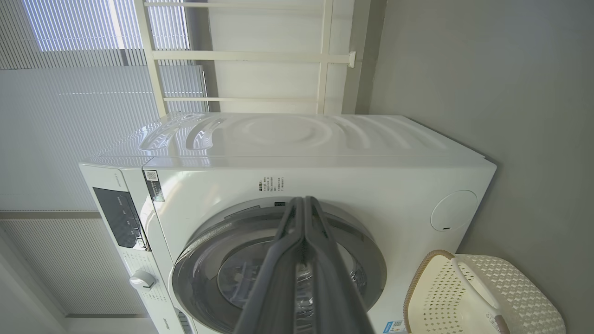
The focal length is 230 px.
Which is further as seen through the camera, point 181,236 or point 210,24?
point 210,24

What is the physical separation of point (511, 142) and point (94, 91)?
152.5 cm

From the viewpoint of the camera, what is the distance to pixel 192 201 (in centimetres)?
38.3

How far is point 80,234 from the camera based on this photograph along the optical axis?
4.476 ft

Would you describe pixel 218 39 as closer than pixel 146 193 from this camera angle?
No

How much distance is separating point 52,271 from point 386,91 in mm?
2379

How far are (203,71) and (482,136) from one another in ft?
3.350

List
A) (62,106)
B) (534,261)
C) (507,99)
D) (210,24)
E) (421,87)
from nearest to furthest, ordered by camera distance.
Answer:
(534,261), (507,99), (421,87), (210,24), (62,106)

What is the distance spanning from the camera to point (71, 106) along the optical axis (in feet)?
3.481

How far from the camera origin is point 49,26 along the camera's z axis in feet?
3.071

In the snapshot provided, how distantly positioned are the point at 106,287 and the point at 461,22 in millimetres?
2403

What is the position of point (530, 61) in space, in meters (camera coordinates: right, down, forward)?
(0.409, -0.178, 0.369)

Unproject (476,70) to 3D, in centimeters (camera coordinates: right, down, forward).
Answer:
(40.2, -20.7, 48.6)

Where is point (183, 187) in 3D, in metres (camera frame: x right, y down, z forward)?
(-0.183, 0.038, 0.374)

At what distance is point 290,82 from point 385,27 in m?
0.439

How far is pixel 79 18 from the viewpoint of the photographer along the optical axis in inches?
36.87

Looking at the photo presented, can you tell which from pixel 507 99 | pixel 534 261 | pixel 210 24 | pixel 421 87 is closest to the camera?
pixel 534 261

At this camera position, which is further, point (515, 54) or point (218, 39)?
point (218, 39)

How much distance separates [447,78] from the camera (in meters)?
0.572

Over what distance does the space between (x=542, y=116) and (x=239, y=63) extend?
3.212ft

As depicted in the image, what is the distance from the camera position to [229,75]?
39.63 inches

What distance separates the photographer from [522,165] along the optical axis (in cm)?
39.0

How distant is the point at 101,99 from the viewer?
1059 mm
